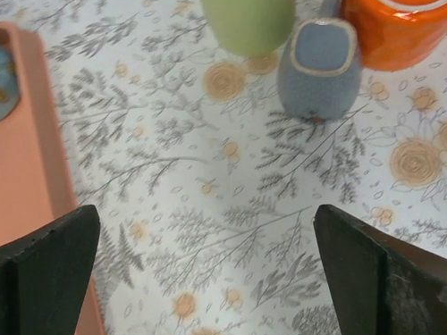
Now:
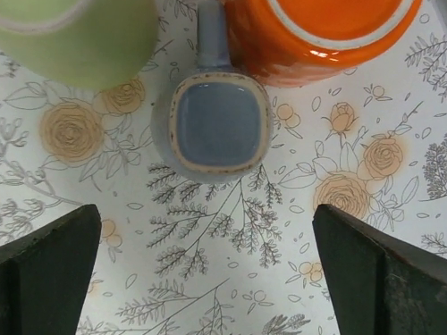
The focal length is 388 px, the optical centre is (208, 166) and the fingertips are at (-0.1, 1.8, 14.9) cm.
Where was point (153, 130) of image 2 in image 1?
[278, 87]
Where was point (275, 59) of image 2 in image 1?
[372, 35]
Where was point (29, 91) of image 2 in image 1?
[204, 53]
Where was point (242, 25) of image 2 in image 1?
[350, 10]
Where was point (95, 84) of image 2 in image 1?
[246, 50]
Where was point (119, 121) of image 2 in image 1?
[255, 79]
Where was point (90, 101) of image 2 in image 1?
[240, 63]
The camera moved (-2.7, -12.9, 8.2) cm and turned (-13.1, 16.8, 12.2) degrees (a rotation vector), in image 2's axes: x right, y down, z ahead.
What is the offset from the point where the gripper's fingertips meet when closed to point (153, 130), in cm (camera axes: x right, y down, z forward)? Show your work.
In image 1: (278, 87)
Lens distortion: small
With the camera's turn undone = (278, 87) rotated by (13.1, -16.8, -12.2) degrees = (135, -13)
Parallax in y = -13 - 130 = -143 px
Pixels from centre = -13 - 166 = -179 px
Depth = (focal length * move down - pixels from centre * move ahead) / parallax = (388 * (-12.9) - (-179) * 8.2) / (-143) = (-5005.2 - (-1467.8)) / (-143) = -3537.4 / (-143) = 24.7 cm
Right of the camera = (x - centre x) * depth / focal length = (153 - 208) * 24.7 / 388 = -3.5 cm
Down from the camera = (y - centre y) * depth / focal length = (130 - 166) * 24.7 / 388 = -2.3 cm
Offset = (right, down, depth) - fingertips = (-3.5, -2.3, 24.7) - (-0.1, 1.8, 14.9) = (-3.4, -4.1, 9.8) cm
If I closed now, would that point be between the fingertips? no
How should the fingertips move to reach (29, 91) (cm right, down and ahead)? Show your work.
In image 1: (204, 53)
Lens distortion: small
With the camera's turn undone = (204, 53) rotated by (13.1, -16.8, -12.2) degrees = (41, -45)
Parallax in y = -45 - 91 = -136 px
Pixels from centre = -45 - 166 = -211 px
Depth = (focal length * move down - pixels from centre * move ahead) / parallax = (388 * (-12.9) - (-211) * 8.2) / (-136) = (-5005.2 - (-1730.2)) / (-136) = -3275 / (-136) = 24.1 cm
Right of the camera = (x - centre x) * depth / focal length = (29 - 208) * 24.1 / 388 = -11.1 cm
Down from the camera = (y - centre y) * depth / focal length = (91 - 166) * 24.1 / 388 = -4.7 cm
Offset = (right, down, depth) - fingertips = (-11.1, -4.7, 24.1) - (-0.1, 1.8, 14.9) = (-11.0, -6.5, 9.2) cm
If I closed now, would that point be between the fingertips? no
